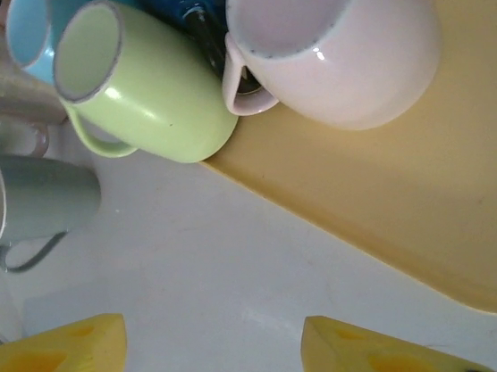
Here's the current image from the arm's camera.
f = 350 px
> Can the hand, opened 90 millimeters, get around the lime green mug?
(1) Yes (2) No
(2)
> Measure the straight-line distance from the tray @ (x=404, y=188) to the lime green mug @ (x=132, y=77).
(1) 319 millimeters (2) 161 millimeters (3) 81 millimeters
(2)
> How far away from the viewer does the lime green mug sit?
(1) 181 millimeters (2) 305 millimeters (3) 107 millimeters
(1)
